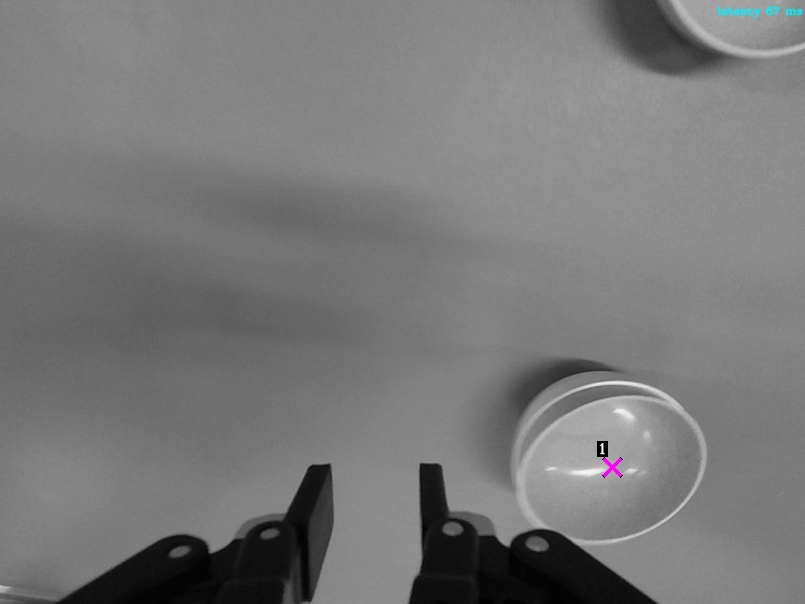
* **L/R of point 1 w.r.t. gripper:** right
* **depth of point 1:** 388 mm
